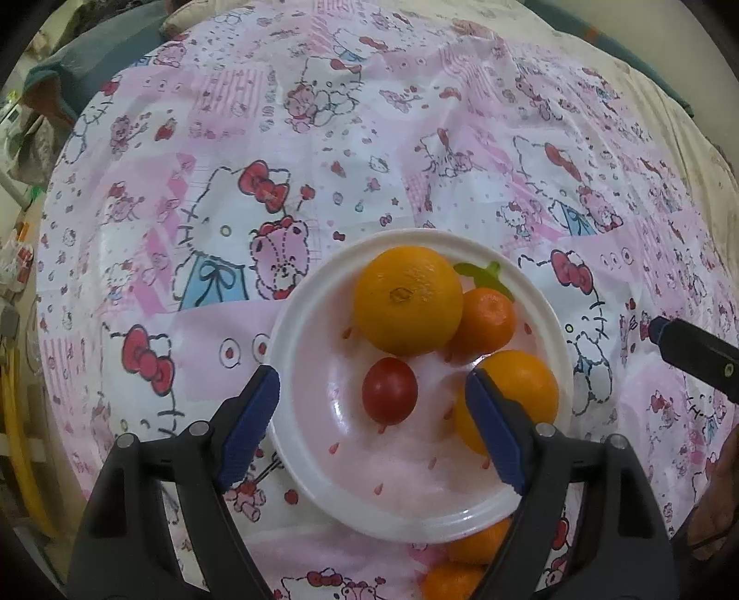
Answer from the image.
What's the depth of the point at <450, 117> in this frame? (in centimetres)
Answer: 24.4
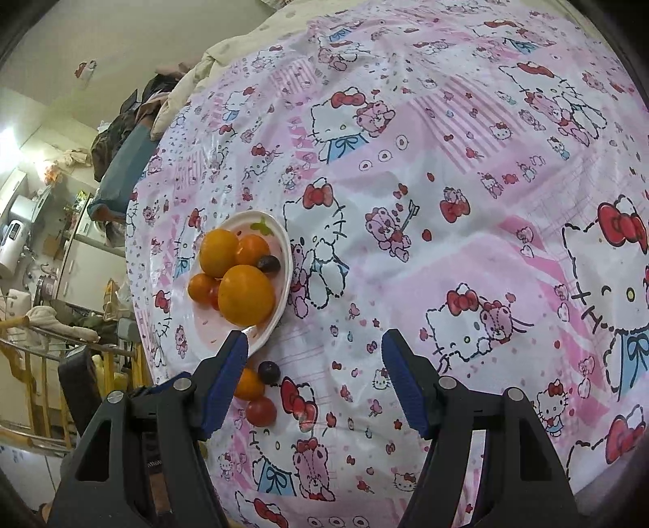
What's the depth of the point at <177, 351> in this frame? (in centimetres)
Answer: 32.7
